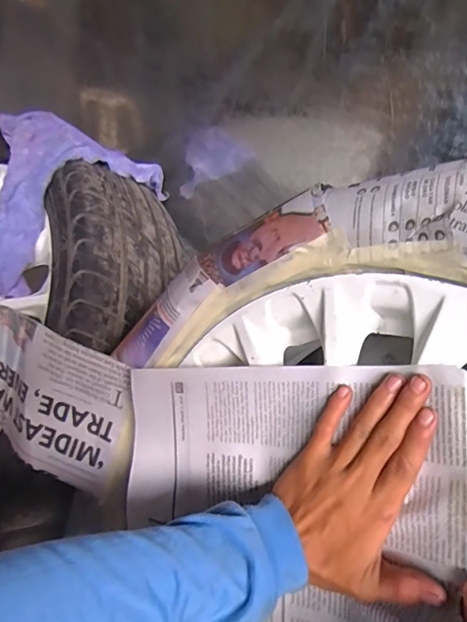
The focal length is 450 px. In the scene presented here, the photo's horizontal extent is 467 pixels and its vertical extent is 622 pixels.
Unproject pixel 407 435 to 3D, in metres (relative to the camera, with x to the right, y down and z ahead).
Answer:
(0.109, 0.079, 0.281)

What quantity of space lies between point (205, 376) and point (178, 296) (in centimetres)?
7.7

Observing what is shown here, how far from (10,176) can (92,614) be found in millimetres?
514

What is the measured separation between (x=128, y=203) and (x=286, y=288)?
0.306 meters

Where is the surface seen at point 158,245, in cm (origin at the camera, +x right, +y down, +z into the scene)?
(-9.8, -8.4, 59.7)

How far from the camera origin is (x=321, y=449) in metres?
0.310

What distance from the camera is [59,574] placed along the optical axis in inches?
9.63

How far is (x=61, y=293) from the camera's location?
501mm

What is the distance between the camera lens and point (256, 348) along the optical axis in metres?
0.377

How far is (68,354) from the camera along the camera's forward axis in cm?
44.7

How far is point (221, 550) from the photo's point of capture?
283mm

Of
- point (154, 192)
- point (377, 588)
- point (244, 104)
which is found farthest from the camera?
point (154, 192)

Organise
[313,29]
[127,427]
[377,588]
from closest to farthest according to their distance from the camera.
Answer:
[377,588]
[127,427]
[313,29]

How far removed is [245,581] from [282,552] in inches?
1.14

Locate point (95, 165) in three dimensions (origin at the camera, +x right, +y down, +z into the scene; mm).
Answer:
(-172, -182, 581)

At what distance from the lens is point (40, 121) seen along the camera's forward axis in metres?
0.607

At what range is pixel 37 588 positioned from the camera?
23.6 cm

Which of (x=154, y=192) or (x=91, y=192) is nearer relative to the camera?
(x=91, y=192)

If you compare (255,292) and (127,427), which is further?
(127,427)

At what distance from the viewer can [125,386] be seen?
44.0 cm

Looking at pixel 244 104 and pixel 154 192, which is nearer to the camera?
pixel 244 104

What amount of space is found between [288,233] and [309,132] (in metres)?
0.247

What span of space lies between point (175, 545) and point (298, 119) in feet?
1.557
